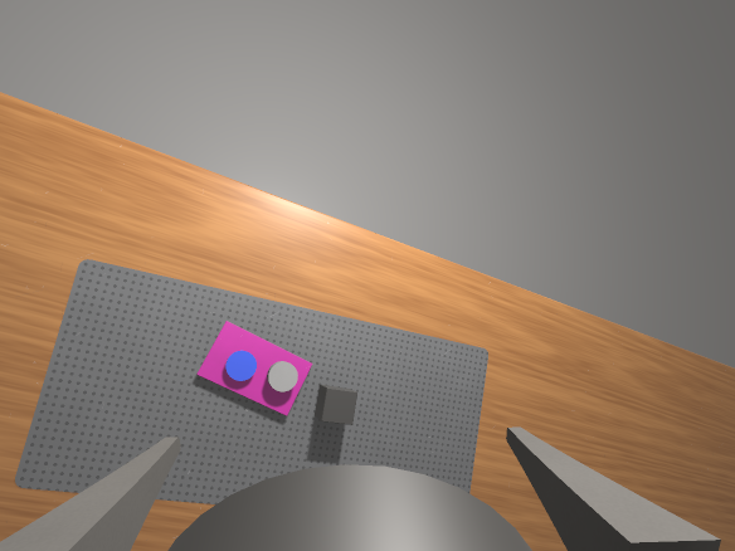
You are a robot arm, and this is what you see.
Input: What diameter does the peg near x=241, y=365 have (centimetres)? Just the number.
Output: 3.4
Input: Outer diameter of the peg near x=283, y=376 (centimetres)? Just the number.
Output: 3.4
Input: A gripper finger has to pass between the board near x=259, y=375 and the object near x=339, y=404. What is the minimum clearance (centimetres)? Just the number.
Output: 2.1
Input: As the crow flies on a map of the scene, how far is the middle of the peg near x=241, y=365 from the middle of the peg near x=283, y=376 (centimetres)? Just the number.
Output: 4.8
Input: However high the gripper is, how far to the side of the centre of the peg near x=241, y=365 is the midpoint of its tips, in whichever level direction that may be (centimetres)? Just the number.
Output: 1.7
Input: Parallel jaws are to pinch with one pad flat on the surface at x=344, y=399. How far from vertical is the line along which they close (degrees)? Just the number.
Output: 0
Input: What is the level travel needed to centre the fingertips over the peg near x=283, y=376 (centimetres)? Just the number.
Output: 3.1
